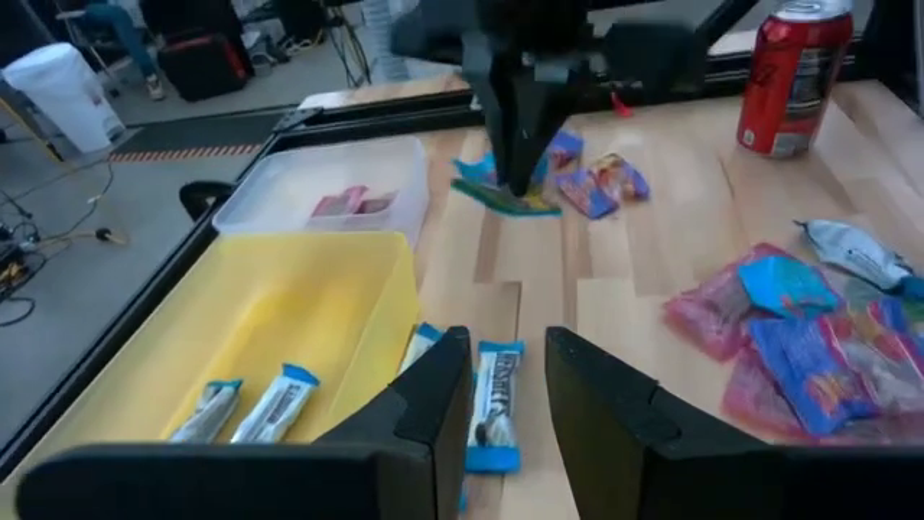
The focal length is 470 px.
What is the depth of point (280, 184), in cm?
52.4
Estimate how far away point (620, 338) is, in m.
0.327
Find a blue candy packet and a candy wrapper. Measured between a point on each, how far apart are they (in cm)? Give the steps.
Blue candy packet: at (797, 341), depth ≈ 28.1 cm
Candy wrapper: at (493, 454), depth ≈ 27.4 cm
Offset across the image ≈ 19.6 cm
Depth offset = 28.1 − 27.4 = 0.7 cm
Straight-line distance = √(offset across the image² + depth offset²) = √(19.6² + 0.7²) = 19.6 cm
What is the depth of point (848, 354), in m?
0.265
